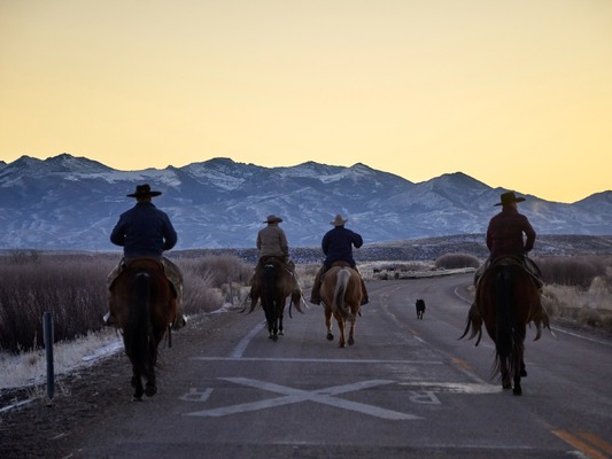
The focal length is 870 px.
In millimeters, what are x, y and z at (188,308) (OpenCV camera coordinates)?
(-3970, 2667, 29406)

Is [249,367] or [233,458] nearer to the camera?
[233,458]

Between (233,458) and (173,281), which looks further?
(173,281)

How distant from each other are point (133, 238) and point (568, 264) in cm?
5288

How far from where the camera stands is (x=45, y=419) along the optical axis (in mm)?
10089

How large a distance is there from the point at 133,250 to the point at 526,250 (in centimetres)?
568

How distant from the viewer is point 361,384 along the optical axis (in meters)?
12.2

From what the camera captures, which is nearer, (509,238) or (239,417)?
(239,417)

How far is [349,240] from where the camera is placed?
18.4 metres

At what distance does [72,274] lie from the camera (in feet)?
87.5

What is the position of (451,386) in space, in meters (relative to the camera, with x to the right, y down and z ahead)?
(2.07, 2.23, 12.27)

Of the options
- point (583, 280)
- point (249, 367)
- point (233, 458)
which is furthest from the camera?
point (583, 280)

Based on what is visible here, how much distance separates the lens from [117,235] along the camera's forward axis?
39.2 feet

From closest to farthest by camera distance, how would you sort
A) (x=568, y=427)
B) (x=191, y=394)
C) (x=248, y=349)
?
(x=568, y=427), (x=191, y=394), (x=248, y=349)

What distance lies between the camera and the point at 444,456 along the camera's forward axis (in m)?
8.01

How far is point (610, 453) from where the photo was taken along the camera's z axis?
8.18 meters

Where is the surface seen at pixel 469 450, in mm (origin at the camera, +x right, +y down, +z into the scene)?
(1558, 2112, 8256)

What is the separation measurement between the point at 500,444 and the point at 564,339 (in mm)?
12985

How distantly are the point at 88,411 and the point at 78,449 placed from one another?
2.13 meters

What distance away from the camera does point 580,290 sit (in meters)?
50.9

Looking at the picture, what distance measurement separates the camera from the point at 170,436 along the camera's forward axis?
887 cm

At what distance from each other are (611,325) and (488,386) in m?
13.9

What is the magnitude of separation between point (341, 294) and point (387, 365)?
311 cm
